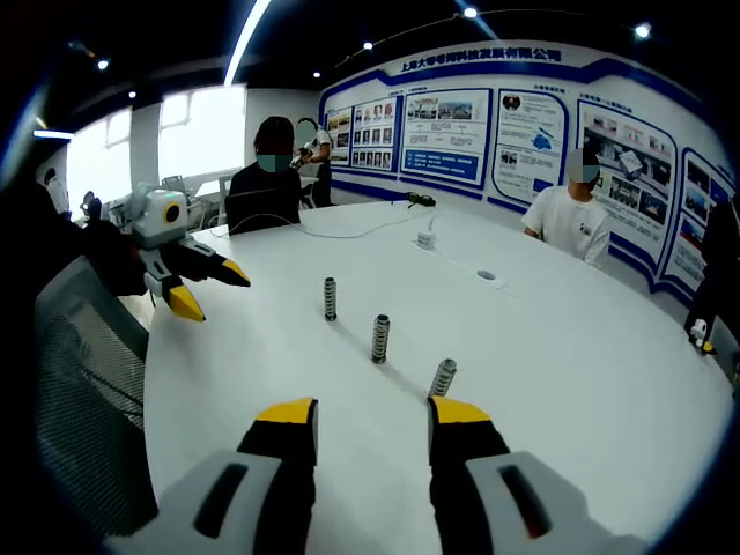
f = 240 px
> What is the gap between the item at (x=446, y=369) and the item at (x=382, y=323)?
64 mm
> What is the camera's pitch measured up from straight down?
62°
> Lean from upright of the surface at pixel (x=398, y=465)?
90°
